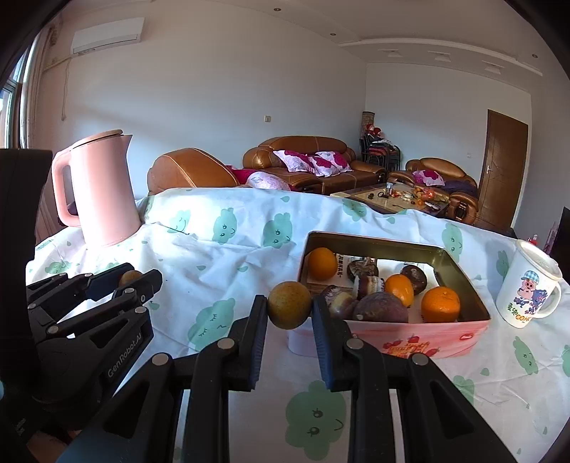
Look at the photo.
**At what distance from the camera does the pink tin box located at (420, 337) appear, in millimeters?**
142 mm

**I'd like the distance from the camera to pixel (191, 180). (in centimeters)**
108.9 cm

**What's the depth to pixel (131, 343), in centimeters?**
7.5 cm

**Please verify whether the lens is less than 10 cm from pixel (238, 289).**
nope

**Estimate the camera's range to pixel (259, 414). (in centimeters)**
12.1 cm

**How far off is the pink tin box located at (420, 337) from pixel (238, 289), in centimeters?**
19.1 cm

